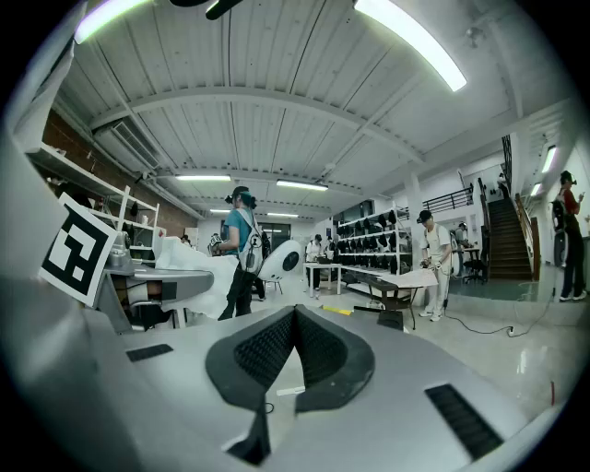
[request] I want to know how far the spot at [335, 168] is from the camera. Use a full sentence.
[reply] The distance between the lens and the spot at [335, 168] is 2.83m.
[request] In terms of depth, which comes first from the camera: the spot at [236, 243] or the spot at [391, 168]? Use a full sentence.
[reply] Checking the spot at [236, 243] against the spot at [391, 168], the one with less depth is the spot at [236, 243].
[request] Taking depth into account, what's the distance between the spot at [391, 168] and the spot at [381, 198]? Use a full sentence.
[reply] The vector from the spot at [391, 168] to the spot at [381, 198] has a length of 4.82m.
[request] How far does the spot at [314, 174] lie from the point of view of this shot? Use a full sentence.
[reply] The spot at [314, 174] appears at a camera distance of 3.16m.
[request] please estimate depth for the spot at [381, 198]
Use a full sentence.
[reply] Relative to the camera, the spot at [381, 198] sits at a depth of 6.73m.
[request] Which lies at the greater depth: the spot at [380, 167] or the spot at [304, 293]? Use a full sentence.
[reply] Depth comparison of the spot at [380, 167] and the spot at [304, 293]: the farther is the spot at [304, 293].
